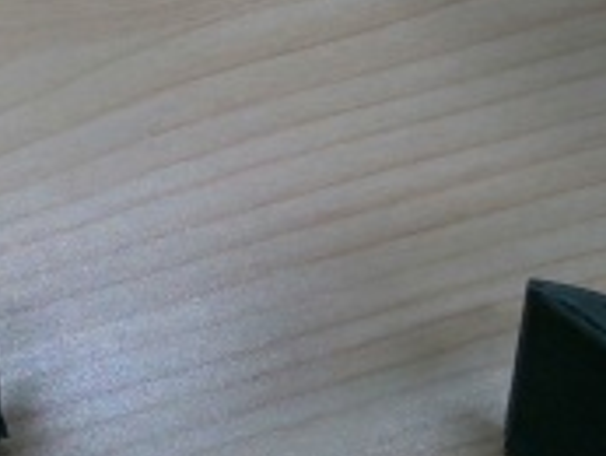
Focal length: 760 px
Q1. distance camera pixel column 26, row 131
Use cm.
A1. 12.6 cm

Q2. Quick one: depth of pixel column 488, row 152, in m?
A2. 0.137 m

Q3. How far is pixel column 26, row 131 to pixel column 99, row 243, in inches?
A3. 1.0 in

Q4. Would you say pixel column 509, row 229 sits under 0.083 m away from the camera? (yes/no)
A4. no

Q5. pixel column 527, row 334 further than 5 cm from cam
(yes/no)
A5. yes

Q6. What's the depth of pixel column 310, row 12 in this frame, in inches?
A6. 5.9 in

